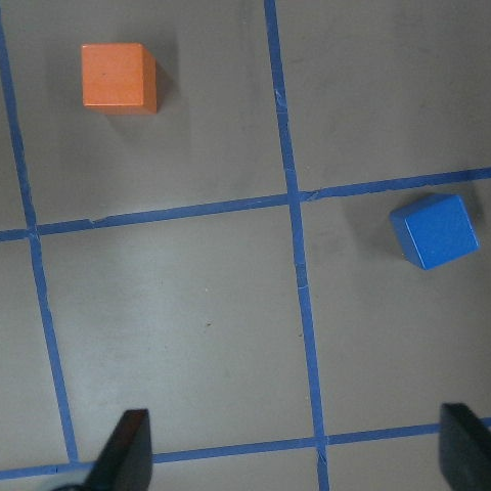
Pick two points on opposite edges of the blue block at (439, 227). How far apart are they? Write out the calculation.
Real span ≈ 6.0 cm
Edges: (401, 244), (469, 216)
Apparent span = sqrt((469 - 401)^2 + (244 - 216)^2) = 74 px
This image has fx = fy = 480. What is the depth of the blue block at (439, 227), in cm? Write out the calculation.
Distance from the camera = focal length * real span / apparent span = 480 * 6.0 / 74 = 38.9 cm
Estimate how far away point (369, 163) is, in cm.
43.2
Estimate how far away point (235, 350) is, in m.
0.456
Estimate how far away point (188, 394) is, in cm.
46.3
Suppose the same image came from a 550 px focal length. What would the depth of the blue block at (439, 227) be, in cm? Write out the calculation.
Distance from the camera = focal length * real span / apparent span = 550 * 6.0 / 74 = 44.6 cm
